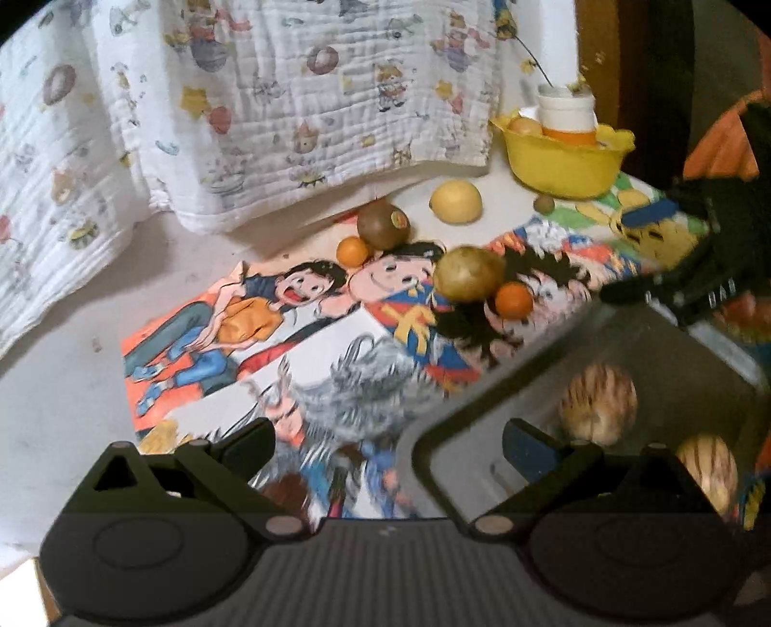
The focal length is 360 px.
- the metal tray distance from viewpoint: 21.6 centimetres
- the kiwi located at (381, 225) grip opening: 5.6 centimetres
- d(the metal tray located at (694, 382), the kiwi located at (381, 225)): 34.1 centimetres
